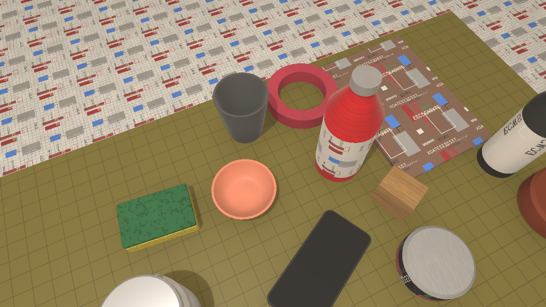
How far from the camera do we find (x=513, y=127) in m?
0.434

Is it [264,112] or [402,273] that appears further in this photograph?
[264,112]

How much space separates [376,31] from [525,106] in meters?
1.266

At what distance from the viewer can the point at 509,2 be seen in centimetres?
166.3

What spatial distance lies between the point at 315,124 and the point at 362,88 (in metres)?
0.195

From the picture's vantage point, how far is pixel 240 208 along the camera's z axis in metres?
0.474

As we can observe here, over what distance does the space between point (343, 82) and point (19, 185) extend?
508 mm

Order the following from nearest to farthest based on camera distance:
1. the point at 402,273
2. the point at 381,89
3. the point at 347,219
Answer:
the point at 402,273, the point at 347,219, the point at 381,89

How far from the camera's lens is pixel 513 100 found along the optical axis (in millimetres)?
563

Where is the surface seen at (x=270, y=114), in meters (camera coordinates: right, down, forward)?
(-0.003, -0.062, 0.552)

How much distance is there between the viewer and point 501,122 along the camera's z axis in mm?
543

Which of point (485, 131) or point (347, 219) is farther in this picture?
point (485, 131)

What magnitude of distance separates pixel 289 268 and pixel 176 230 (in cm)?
14.8

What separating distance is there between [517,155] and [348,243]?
0.243 metres

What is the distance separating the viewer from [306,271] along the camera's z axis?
0.430 meters

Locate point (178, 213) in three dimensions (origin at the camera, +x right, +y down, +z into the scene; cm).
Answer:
(-12.1, 7.7, 44.6)

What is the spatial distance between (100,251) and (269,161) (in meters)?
0.255

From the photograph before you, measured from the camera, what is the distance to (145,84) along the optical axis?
1436 mm

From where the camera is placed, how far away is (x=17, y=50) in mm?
1529

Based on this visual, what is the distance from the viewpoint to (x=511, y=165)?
1.532ft

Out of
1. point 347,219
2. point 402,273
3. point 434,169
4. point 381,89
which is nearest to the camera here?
point 402,273

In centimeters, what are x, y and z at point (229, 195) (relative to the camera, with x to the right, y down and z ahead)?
(-6.0, 5.9, 48.3)
